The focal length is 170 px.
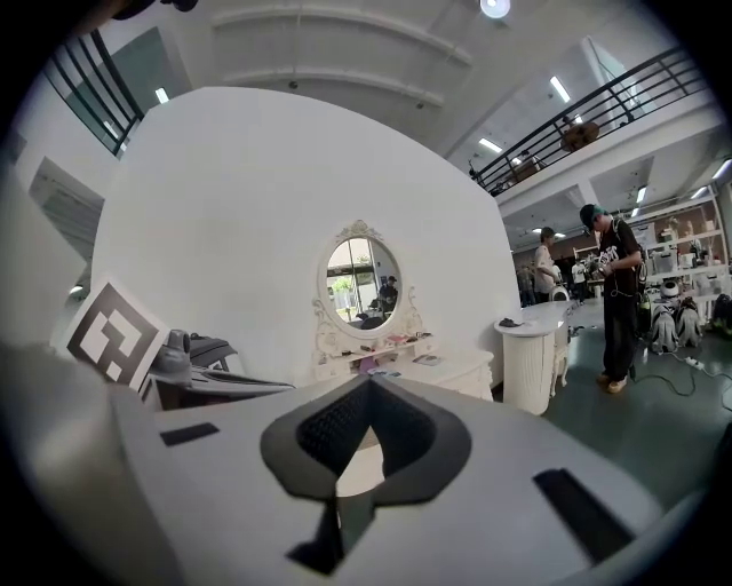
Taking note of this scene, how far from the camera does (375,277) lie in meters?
1.06

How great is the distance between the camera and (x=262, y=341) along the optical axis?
0.80m

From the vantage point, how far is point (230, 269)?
2.500 feet

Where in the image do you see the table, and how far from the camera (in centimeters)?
(448, 370), 70.1 centimeters

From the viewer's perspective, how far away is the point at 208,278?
0.71 metres

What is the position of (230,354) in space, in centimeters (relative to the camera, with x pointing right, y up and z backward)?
(-52.5, -23.4, -53.1)

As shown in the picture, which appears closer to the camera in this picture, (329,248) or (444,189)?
(329,248)

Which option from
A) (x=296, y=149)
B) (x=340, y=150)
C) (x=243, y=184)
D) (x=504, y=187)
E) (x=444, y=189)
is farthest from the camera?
(x=504, y=187)

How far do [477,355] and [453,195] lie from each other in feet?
4.41

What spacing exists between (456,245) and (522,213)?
3.21 meters

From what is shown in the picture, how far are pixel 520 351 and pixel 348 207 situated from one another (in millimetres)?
1515

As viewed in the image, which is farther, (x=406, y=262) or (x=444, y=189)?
(x=444, y=189)

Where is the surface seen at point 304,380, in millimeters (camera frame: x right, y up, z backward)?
(-331, -452, -802)

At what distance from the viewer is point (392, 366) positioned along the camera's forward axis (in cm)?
84.6

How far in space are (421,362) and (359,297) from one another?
1.629 ft

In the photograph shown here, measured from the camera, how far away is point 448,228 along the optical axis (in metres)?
1.27

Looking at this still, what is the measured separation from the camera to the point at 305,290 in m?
0.90

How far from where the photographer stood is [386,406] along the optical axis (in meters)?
0.09
